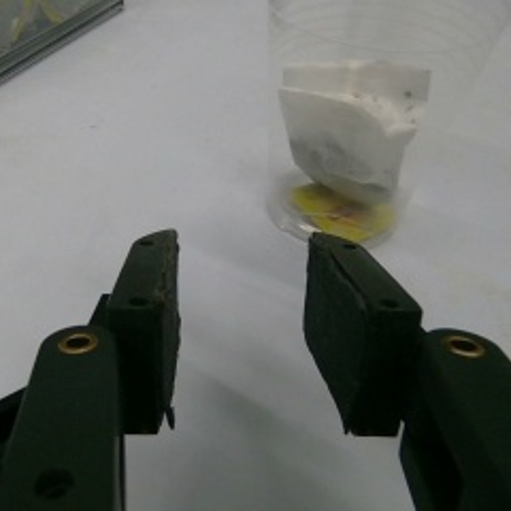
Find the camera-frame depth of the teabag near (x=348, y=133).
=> 13.1 centimeters
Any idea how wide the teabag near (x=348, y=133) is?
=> 3.8 centimeters
